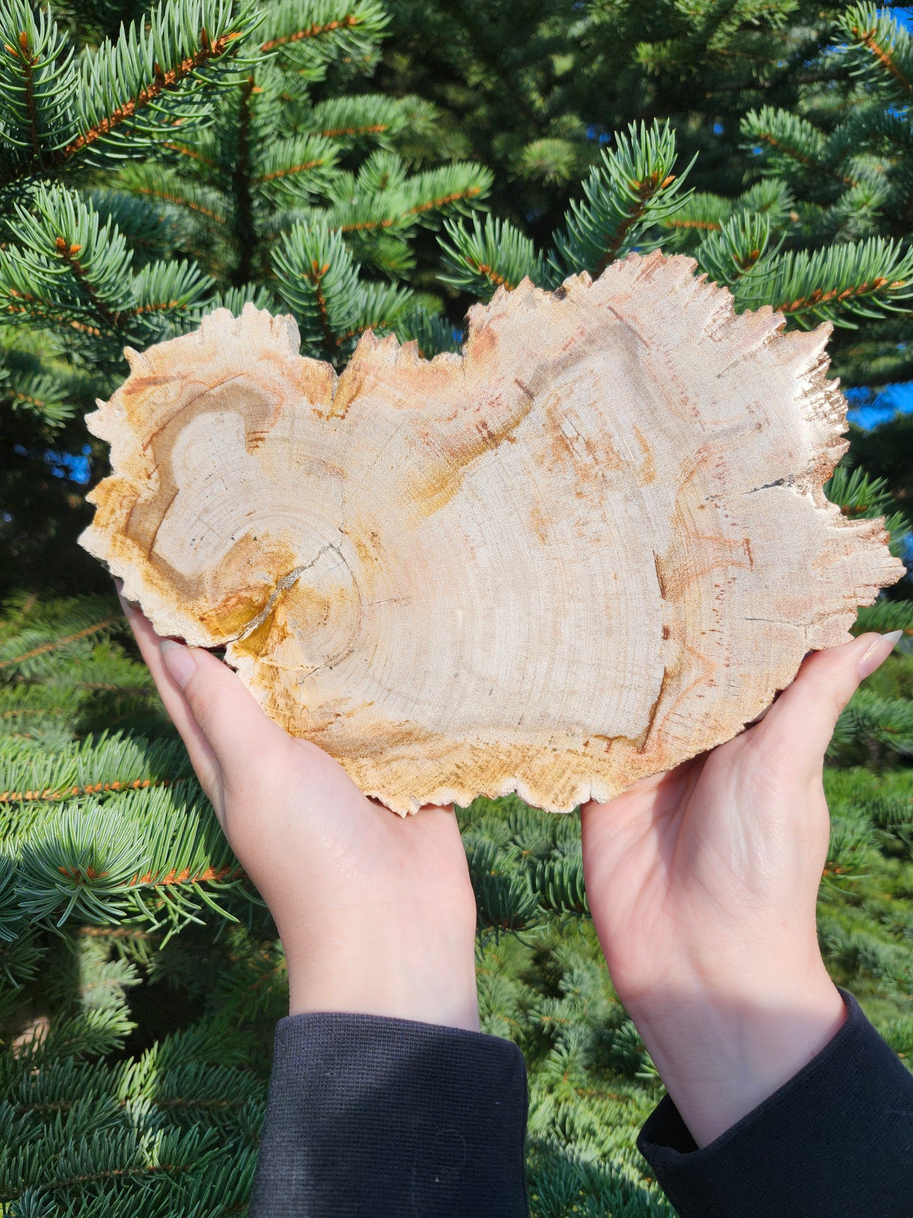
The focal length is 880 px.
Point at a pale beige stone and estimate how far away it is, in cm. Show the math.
Pixel: (496, 529)
Endpoints: (88, 529), (879, 529)
Size in pixels = 879 − 88 = 791 px
Actual size ≈ 25.5 cm
Distance from the camera = focal length × actual size / size in pixels = 880 × 25.5 / 791 = 28.4 cm
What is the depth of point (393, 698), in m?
0.295
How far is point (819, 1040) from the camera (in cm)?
26.6
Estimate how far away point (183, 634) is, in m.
0.300
